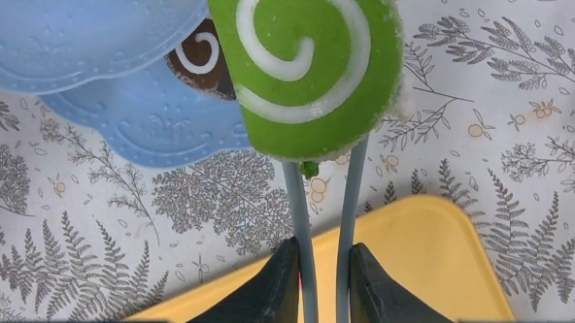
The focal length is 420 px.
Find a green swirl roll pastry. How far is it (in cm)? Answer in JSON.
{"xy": [304, 13], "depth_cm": 10.5}
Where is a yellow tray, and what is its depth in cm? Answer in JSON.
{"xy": [419, 236], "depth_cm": 27.5}
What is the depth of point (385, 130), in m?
0.28
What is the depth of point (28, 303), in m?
0.34
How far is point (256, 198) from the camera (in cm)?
29.6
